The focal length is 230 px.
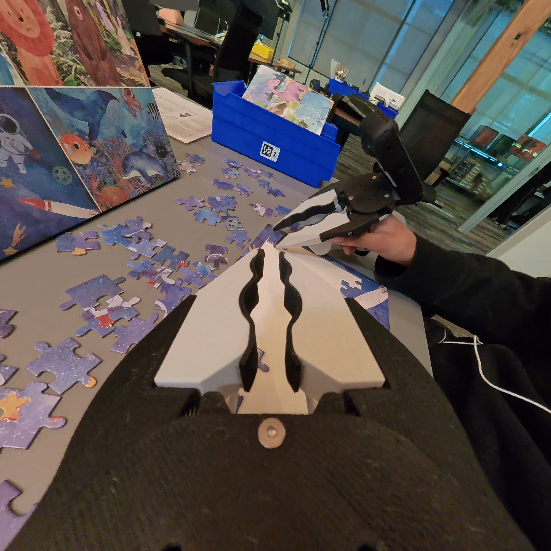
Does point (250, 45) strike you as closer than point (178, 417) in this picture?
No

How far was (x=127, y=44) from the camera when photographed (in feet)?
0.889

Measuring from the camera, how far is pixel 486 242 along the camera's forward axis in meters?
3.488

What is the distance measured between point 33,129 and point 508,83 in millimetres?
6763

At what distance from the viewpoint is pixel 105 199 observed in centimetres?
26.0

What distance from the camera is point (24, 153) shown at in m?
0.195

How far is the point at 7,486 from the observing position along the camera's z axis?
4.62 inches

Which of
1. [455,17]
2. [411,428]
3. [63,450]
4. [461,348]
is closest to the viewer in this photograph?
[411,428]

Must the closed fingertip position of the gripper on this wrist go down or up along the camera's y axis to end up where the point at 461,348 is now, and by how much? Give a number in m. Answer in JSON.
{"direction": "down", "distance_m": 0.121}

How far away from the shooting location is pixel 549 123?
159.34 inches

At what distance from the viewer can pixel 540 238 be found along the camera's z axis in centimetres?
222.6

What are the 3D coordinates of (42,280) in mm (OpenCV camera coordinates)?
(-192, 4, 191)

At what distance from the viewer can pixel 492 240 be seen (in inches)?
143.34

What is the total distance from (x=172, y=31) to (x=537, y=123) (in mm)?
6081

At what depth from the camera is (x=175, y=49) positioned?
6.883 feet

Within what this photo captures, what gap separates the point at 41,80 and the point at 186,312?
276 mm

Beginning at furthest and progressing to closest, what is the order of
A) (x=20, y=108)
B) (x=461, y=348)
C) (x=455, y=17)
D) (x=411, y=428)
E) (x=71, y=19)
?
(x=455, y=17) → (x=461, y=348) → (x=71, y=19) → (x=20, y=108) → (x=411, y=428)

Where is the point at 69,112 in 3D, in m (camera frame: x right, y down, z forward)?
(-0.199, -0.157, 0.223)

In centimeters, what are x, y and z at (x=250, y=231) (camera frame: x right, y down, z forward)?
(-3.8, -6.6, 34.5)

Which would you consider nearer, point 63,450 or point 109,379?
point 109,379

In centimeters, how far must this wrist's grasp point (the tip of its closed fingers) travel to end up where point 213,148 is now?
45.7

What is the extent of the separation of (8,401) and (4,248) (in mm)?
124

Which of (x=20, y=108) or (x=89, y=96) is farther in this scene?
(x=89, y=96)

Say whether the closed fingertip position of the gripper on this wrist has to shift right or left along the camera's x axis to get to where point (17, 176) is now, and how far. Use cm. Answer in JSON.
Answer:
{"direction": "left", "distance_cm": 21.4}

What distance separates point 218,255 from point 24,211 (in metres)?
0.170

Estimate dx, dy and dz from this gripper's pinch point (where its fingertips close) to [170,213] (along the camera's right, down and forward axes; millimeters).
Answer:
(-139, -68, 154)

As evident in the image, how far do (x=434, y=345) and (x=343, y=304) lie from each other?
0.346 m
